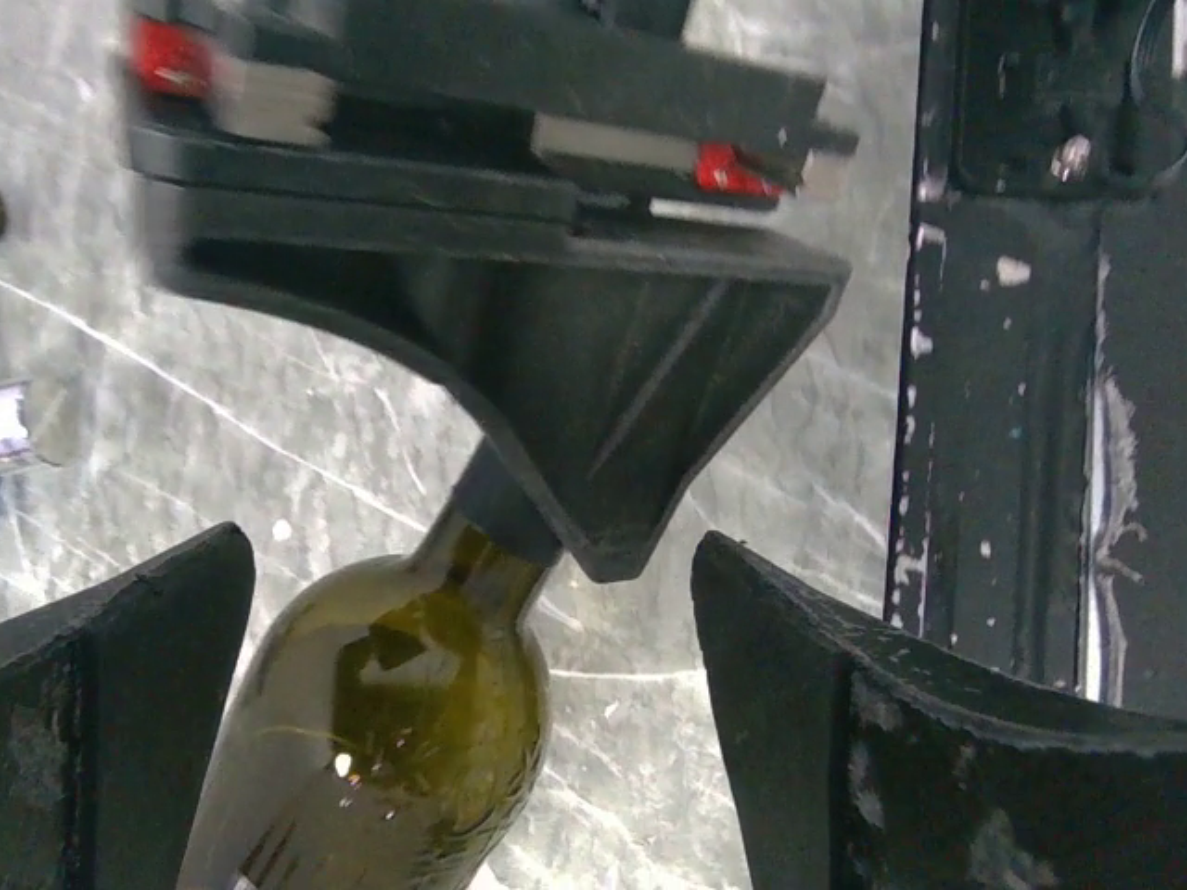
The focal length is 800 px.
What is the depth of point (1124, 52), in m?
0.283
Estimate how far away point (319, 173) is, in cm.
8.0
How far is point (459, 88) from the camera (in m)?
0.085
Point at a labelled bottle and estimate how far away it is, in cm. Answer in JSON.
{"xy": [375, 761], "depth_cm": 15.5}
